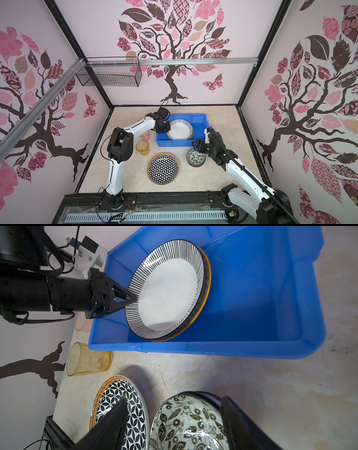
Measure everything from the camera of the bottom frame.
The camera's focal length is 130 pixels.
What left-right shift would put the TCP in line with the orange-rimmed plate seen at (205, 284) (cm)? To line the gripper up with the orange-rimmed plate seen at (205, 284), it needs to move 5.5 centimetres to the right.
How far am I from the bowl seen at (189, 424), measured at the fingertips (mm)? Straight-line range from the fingertips to the bowl seen at (189, 424): 106 millimetres.
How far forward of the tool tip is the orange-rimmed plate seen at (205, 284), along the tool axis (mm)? Along where the gripper points, the separation between its tips and the orange-rimmed plate seen at (205, 284) is 156 millimetres.
